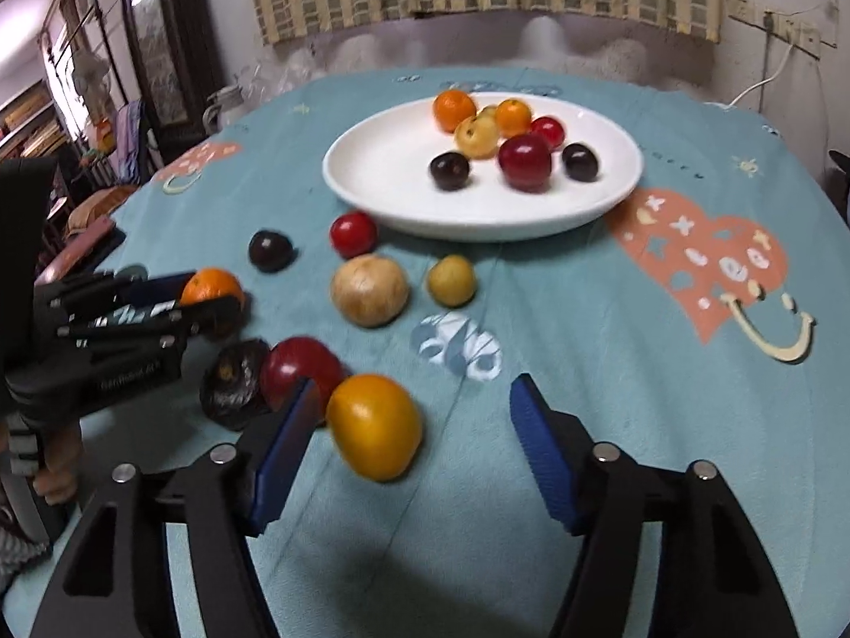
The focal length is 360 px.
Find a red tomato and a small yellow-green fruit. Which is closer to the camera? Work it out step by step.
Red tomato: at (354, 235), depth ~ 22.5 cm
Small yellow-green fruit: at (451, 281), depth ~ 18.4 cm
Comparison: 18.4 < 22.5
Closer to the camera: small yellow-green fruit
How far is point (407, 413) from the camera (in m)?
0.128
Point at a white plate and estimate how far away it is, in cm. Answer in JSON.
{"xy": [409, 198], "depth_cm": 26.9}
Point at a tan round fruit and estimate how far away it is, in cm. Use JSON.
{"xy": [368, 290], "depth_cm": 17.9}
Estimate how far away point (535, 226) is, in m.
0.184
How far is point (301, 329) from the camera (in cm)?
19.7
